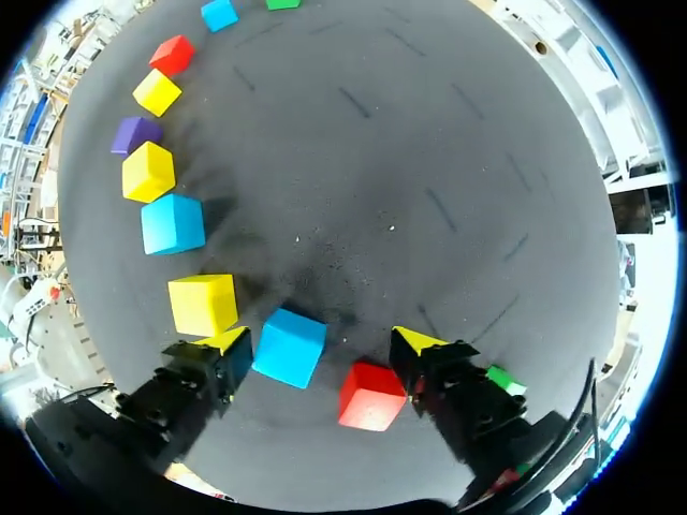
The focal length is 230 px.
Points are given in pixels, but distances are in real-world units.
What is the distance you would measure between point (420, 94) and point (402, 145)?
4.8cm

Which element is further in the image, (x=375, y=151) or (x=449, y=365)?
(x=375, y=151)

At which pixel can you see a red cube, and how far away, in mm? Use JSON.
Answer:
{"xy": [371, 395], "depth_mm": 97}

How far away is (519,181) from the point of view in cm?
11.9

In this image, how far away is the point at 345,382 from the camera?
129mm

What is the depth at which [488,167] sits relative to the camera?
12.1cm

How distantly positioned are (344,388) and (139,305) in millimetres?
174

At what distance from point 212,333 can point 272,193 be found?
0.280 feet

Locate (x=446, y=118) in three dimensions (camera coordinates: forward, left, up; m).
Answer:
(0.122, -0.080, 0.090)

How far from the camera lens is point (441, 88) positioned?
12.1cm

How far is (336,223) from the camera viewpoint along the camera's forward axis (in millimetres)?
127

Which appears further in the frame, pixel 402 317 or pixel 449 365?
pixel 402 317

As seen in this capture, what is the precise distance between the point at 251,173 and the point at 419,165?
0.335ft

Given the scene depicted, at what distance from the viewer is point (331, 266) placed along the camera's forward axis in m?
0.127

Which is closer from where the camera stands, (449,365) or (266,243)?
(449,365)

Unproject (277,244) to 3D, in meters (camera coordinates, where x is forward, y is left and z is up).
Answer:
(0.129, 0.030, 0.003)

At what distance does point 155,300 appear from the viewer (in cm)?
13.5

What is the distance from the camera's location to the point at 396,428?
128 mm
